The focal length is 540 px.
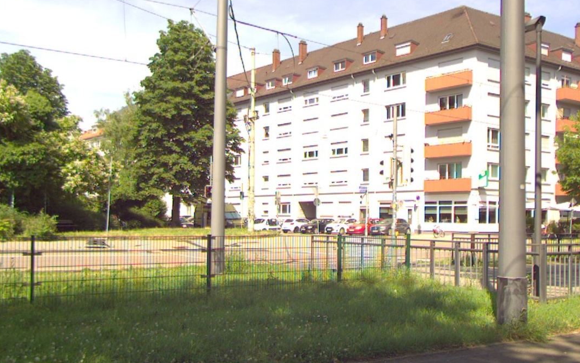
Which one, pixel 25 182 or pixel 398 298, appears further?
pixel 25 182

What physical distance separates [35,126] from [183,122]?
1197 centimetres

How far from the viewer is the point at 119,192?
39995 mm

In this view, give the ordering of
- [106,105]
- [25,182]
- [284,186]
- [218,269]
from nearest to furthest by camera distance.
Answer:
[218,269] < [25,182] < [106,105] < [284,186]

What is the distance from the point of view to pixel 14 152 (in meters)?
28.7

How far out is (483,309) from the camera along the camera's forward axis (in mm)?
7809

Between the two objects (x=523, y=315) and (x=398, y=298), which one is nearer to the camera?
(x=523, y=315)

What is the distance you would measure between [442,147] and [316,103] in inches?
661

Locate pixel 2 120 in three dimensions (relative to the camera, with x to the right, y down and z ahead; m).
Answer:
(-16.01, -3.21, 29.77)

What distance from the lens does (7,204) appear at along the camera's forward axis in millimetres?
30442

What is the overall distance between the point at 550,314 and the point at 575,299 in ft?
5.09

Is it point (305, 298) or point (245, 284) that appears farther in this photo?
point (245, 284)

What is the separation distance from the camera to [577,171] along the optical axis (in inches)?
1437

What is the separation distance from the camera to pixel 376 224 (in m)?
44.2

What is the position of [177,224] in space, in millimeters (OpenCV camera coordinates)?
(-8085, 2981, 38357)

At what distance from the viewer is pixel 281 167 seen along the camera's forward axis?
62648mm

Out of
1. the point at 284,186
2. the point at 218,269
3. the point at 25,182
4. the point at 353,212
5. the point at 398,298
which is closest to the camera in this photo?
the point at 398,298

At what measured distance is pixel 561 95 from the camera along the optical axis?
51636 mm

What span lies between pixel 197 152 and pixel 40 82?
113ft

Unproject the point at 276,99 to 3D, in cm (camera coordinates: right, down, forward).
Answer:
(-166, -924, 6390)

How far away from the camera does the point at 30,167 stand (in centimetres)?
2949

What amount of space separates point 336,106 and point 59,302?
50.8 m

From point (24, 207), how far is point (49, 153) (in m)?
3.52
